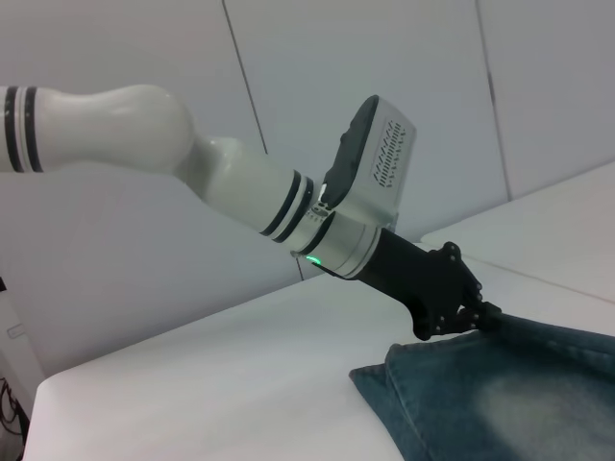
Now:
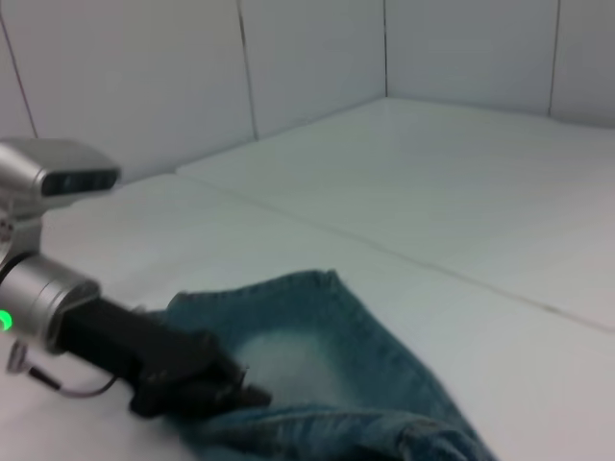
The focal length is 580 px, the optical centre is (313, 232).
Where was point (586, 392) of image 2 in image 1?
out of view
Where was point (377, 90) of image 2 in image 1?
out of view
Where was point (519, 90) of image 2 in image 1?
out of view
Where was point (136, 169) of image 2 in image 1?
hidden
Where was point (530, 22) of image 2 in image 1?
out of view
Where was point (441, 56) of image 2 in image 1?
out of view
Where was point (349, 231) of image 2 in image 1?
out of view
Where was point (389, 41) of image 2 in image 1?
out of view
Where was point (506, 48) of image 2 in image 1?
out of view
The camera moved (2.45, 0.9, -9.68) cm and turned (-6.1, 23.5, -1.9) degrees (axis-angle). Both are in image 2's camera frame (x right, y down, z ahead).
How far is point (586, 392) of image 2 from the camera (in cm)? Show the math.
Match in image 1: out of view, so can't triangulate
Depth by eye ~ 44.9 cm
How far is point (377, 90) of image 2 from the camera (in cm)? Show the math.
Match in image 1: out of view, so can't triangulate
Depth by eye ~ 126.8 cm
